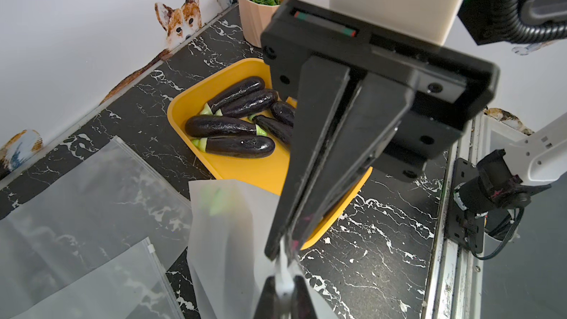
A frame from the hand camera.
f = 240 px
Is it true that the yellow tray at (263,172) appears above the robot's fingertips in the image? Yes.
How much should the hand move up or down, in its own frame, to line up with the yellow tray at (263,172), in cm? You'd move 15.8 centimeters down.
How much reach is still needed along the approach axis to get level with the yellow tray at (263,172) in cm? Approx. 34.3 centimeters.
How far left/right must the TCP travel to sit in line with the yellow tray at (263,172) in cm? Approximately 4.4 centimeters left.
